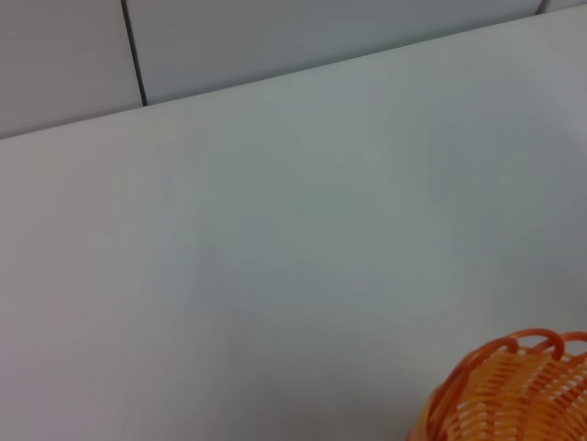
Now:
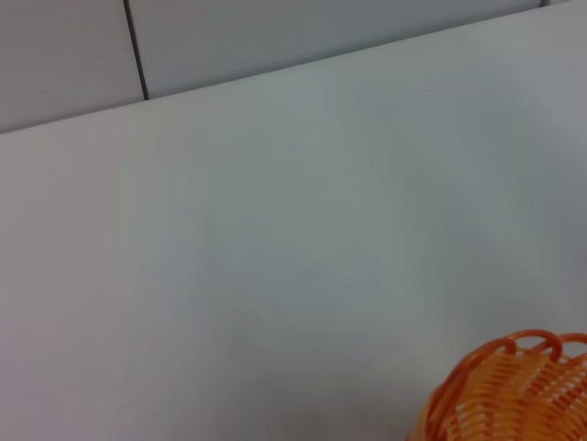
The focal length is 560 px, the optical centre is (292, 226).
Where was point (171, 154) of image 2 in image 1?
[170, 160]
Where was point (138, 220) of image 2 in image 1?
[136, 225]
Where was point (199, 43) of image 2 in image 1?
[197, 50]
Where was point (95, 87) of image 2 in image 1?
[94, 94]
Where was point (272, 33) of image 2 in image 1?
[270, 40]
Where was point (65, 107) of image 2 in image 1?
[64, 113]
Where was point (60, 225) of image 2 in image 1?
[59, 231]
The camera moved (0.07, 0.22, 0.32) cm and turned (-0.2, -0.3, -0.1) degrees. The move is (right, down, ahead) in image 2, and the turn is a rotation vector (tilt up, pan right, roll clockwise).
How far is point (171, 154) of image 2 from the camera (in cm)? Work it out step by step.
In image 1: (170, 160)
Lens distortion: small
Without the rotation = (170, 160) rotated by (0.2, 0.3, 0.1) degrees = (173, 158)
Disparity in y = 158 - 154 = 4 px, too small to triangulate
Estimated depth ≈ 42.4 cm
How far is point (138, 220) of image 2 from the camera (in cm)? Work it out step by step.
In image 1: (136, 225)
Lens distortion: small
Without the rotation = (136, 225) rotated by (0.2, 0.3, 0.1) degrees = (139, 223)
Disparity in y = 223 - 220 = 3 px, too small to triangulate
Estimated depth ≈ 40.2 cm
